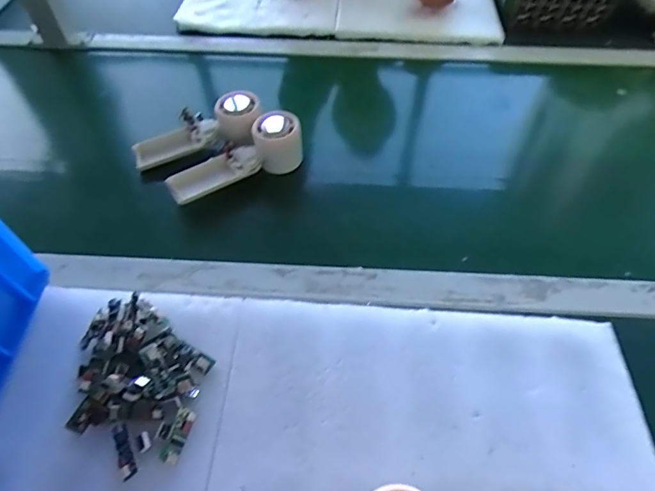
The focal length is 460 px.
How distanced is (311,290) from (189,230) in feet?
0.60

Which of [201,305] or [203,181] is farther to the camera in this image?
[203,181]

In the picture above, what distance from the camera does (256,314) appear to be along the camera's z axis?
405 mm

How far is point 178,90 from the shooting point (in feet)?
3.80

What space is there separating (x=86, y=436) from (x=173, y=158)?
335 mm

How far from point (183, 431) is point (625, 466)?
1.083 feet

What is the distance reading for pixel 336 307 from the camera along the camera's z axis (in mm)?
418

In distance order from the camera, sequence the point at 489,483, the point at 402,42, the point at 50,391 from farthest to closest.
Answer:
the point at 402,42 → the point at 50,391 → the point at 489,483

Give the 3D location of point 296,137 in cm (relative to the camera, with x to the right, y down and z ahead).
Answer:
(-3.8, -13.2, 55.4)

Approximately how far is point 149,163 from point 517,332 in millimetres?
460

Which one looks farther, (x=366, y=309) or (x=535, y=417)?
(x=366, y=309)

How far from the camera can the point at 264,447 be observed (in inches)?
13.54

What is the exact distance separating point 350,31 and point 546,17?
33.6 cm

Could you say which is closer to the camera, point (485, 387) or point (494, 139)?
point (485, 387)

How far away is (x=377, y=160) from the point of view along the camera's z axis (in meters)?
1.55

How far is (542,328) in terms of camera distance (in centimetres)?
40.5

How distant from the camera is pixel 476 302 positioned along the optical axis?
45.1 cm

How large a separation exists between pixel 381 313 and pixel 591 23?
2.282 feet

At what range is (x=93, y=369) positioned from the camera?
1.168 feet

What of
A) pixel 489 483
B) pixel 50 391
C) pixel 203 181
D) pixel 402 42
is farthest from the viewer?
pixel 402 42

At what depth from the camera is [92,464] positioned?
1.112 ft

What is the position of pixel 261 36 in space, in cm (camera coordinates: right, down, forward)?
(-11.1, -35.0, 76.3)

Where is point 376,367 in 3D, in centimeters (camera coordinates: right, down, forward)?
(4.1, 10.2, 37.8)
